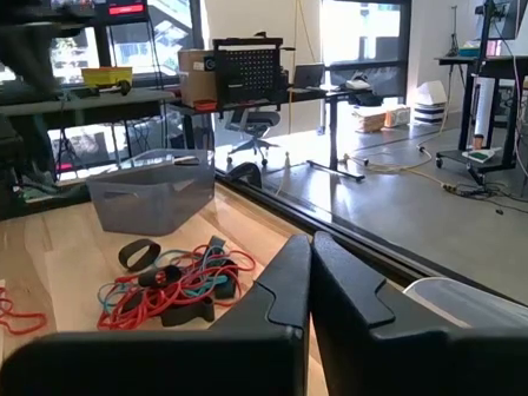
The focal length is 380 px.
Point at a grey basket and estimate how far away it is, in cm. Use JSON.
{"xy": [149, 196], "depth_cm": 52.8}
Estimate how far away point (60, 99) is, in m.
0.991
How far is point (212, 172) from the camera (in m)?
0.673
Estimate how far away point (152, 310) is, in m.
0.359
